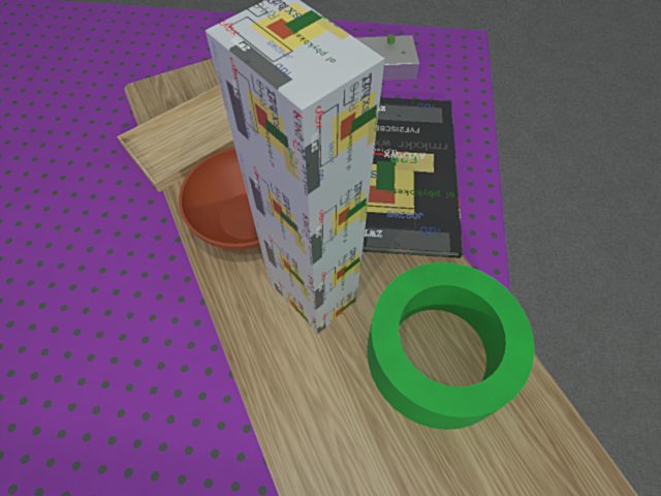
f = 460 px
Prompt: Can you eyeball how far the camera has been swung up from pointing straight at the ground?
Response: 30 deg.

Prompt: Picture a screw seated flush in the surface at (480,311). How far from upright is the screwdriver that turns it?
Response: 90 deg.

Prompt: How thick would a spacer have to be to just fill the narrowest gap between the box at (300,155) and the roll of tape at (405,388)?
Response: 22 mm.

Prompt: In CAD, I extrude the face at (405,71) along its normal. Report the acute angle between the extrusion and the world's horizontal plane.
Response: 0 deg.

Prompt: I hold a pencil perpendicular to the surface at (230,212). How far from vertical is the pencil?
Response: 0 deg.

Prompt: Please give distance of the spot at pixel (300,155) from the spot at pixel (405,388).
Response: 187 mm.

